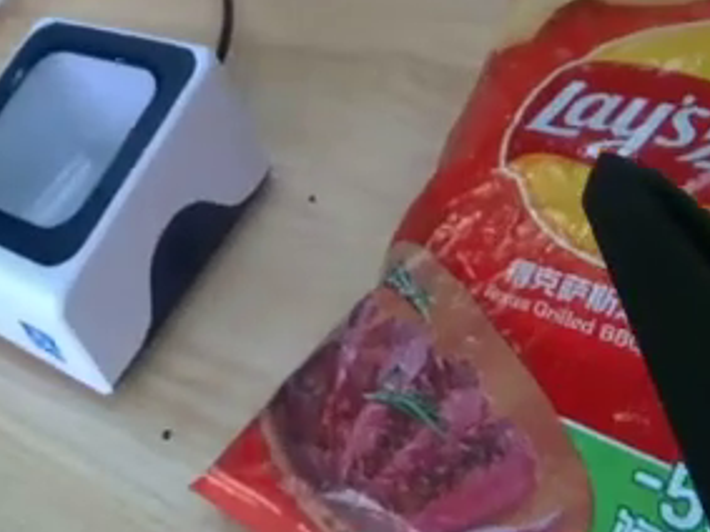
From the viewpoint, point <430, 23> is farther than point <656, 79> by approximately 13.2cm.
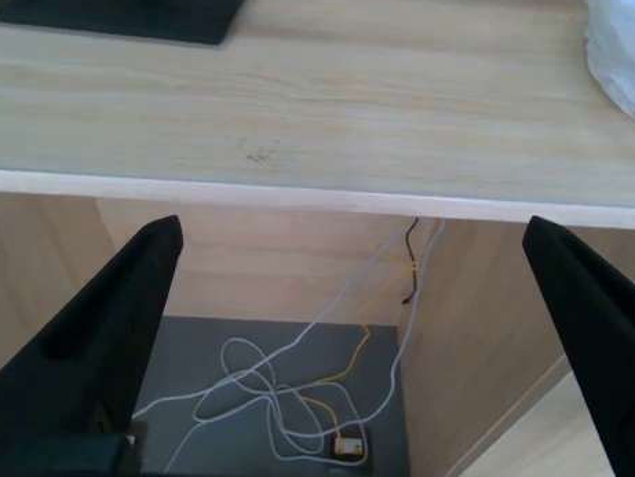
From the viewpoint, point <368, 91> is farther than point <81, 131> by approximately 6.7cm.
